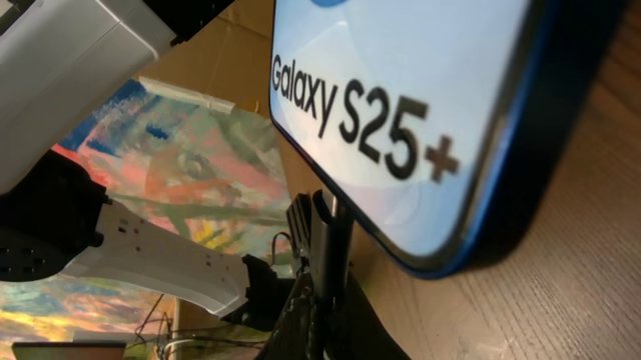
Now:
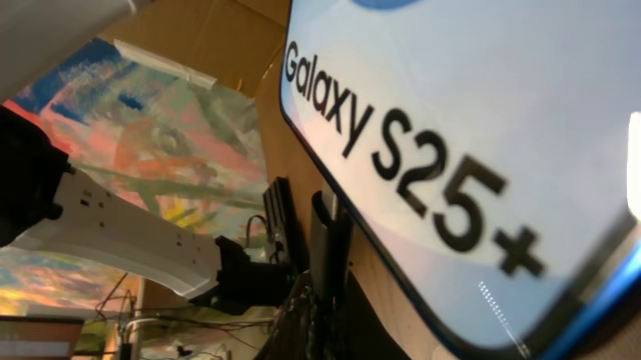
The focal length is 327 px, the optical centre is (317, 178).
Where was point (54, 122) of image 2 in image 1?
[90, 157]
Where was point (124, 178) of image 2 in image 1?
[155, 204]
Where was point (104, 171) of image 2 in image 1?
[137, 199]
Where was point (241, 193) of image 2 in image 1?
[266, 211]
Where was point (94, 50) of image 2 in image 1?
[123, 89]
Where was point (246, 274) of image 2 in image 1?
[274, 290]
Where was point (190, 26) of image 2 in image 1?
[207, 57]
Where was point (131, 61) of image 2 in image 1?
[155, 95]
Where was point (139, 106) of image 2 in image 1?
[165, 135]
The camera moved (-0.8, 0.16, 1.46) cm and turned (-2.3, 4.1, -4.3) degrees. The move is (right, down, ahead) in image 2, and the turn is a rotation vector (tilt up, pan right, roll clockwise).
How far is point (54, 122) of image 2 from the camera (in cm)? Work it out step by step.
Match in image 1: (90, 157)
Lens distortion: small
Corrected for the turn = (90, 157) rotated by (2.3, -4.1, 4.3) degrees = (55, 123)
Parallax in x = 55 - 54 = 1 px, too small to triangulate
Depth by eye: about 84.2 cm
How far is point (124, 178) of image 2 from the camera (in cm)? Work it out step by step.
Match in image 1: (155, 204)
Lens distortion: small
Corrected for the turn = (155, 204) rotated by (2.3, -4.1, 4.3) degrees = (124, 178)
Parallax in x = 124 - 124 = 0 px, too small to triangulate
Depth by eye: about 105.0 cm
